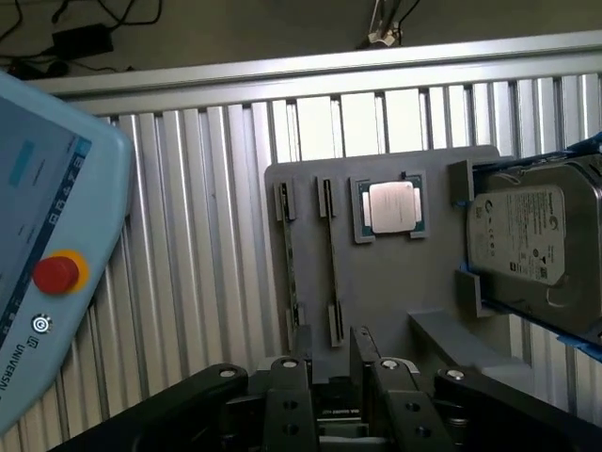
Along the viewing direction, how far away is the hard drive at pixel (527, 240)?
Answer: 9.4 inches
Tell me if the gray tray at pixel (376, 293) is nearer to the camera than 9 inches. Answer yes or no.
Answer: No
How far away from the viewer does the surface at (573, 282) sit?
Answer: 8.0 inches
